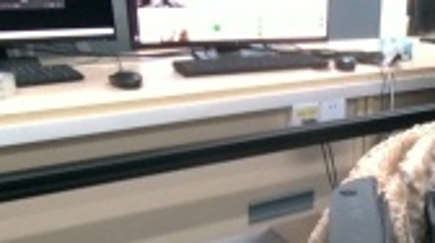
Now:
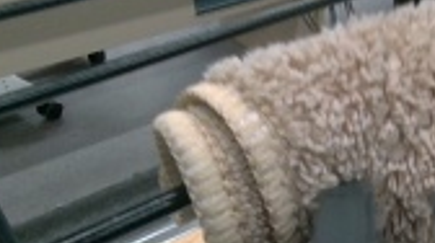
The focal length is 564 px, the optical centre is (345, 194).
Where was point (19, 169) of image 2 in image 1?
out of view
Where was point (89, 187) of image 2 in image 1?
out of view
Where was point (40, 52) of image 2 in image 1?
out of view
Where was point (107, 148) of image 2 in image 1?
out of view
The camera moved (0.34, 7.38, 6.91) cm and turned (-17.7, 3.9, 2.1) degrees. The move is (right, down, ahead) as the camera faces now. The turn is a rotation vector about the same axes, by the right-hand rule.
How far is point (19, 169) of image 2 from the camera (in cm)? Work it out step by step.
In image 1: out of view, so can't triangulate
Depth by eye ≈ 146.3 cm
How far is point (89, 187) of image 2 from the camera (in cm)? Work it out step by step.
In image 1: out of view, so can't triangulate
Depth by eye ≈ 142.2 cm
